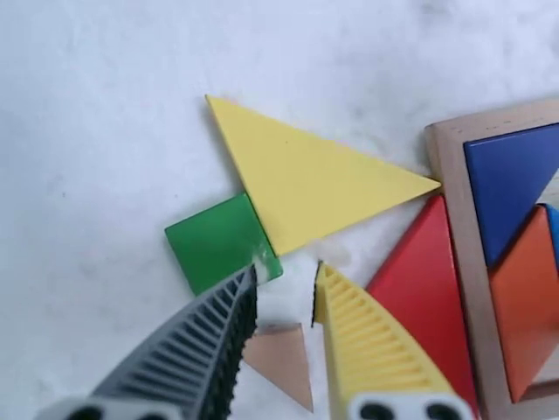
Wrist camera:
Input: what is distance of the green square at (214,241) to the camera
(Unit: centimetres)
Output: 16 centimetres.
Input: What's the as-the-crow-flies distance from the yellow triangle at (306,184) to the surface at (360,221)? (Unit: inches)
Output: 1 inch.
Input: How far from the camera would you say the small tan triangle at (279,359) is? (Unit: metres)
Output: 0.16 metres.
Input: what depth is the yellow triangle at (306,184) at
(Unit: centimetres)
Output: 16 centimetres.
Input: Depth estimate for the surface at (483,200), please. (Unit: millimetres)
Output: 155 millimetres.
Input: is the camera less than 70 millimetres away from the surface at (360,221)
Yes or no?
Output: No.
